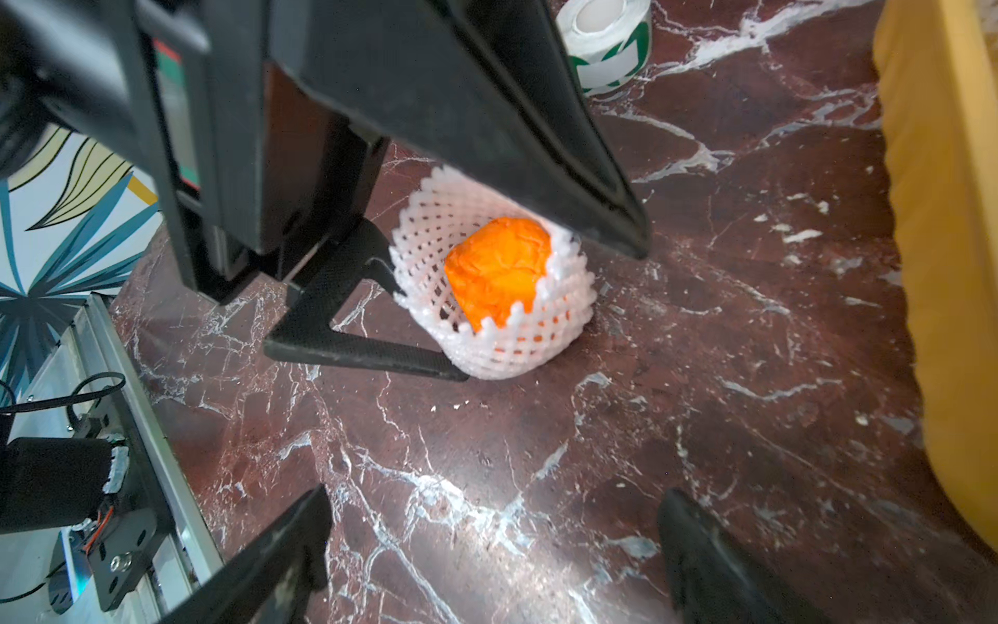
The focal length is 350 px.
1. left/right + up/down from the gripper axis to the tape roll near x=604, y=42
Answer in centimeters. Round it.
6 centimeters right / 12 centimeters up.
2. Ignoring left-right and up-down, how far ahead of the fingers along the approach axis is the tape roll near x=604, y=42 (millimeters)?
168 millimeters.
